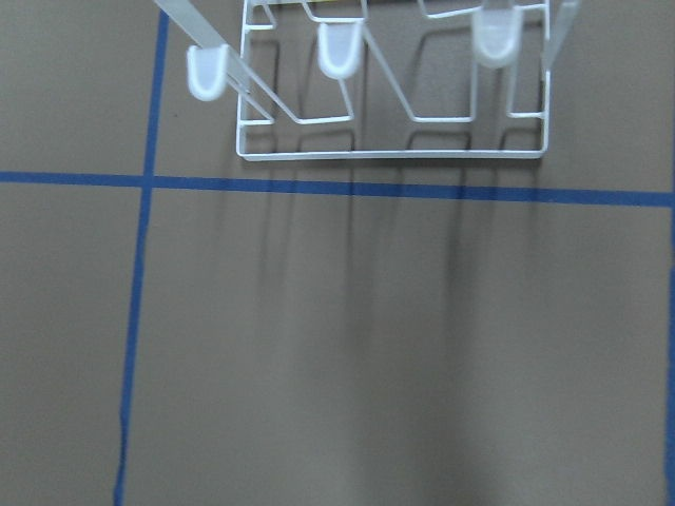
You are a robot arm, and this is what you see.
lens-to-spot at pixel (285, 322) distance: 379 millimeters
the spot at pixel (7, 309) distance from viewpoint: 433 millimeters
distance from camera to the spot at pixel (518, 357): 342 millimeters
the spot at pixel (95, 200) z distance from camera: 422 millimeters
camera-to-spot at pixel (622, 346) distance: 328 millimeters
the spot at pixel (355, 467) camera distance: 360 millimeters
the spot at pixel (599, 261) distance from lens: 335 millimeters
